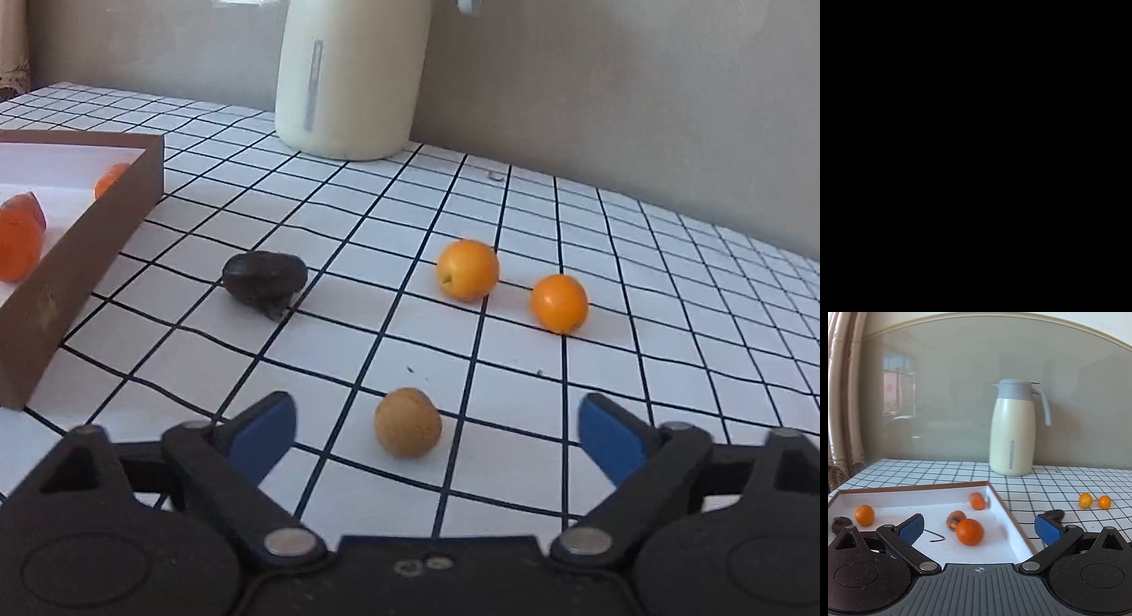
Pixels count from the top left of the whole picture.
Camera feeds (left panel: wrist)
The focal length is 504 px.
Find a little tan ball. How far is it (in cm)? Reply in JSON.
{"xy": [406, 422], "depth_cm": 17.6}
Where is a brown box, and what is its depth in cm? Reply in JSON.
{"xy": [88, 252], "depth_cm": 21.3}
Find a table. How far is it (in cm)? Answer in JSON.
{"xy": [688, 293], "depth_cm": 34.9}
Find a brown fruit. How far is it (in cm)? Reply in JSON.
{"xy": [28, 207], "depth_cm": 22.2}
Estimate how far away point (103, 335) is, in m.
0.20
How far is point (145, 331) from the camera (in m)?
0.21
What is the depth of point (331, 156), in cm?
42.7
